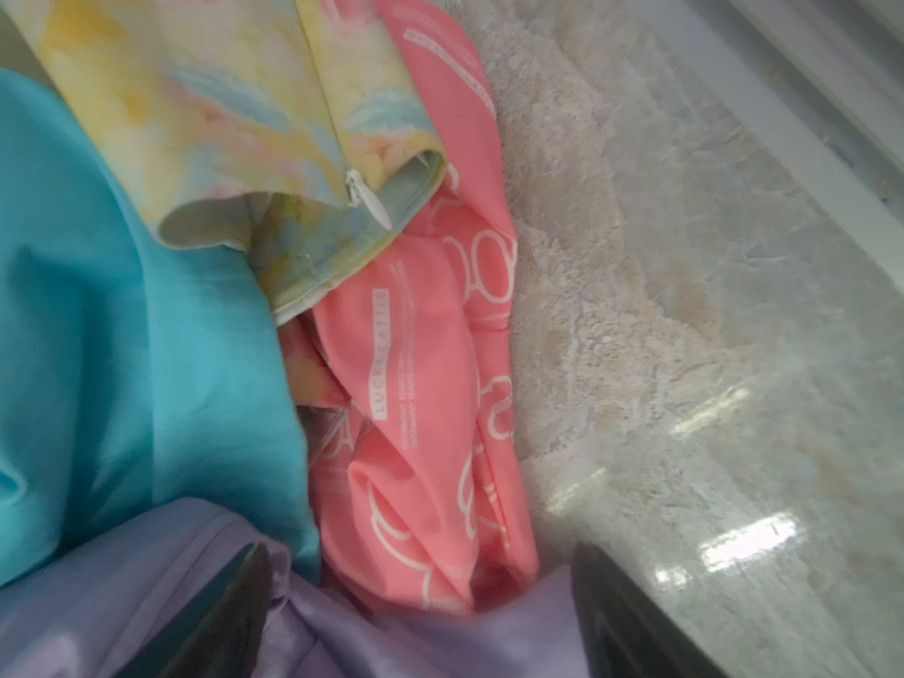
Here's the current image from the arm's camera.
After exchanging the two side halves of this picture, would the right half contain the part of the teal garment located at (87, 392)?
yes

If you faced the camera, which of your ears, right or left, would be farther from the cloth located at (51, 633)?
left

